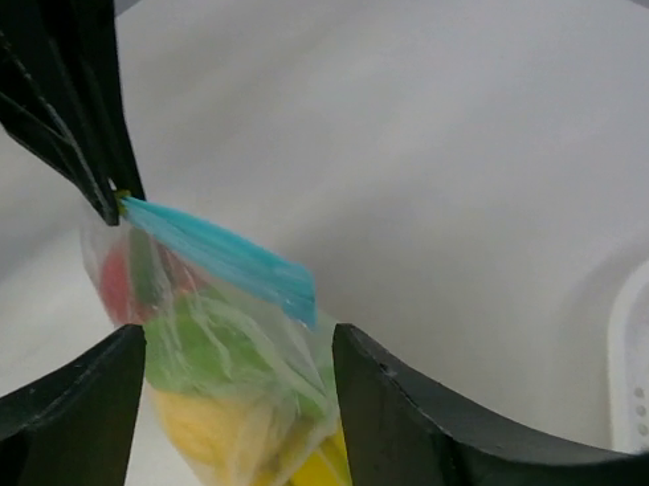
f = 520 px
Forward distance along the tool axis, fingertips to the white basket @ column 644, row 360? Around 92 mm forward.
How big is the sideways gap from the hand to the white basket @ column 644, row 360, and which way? Something like 270 mm to the right.
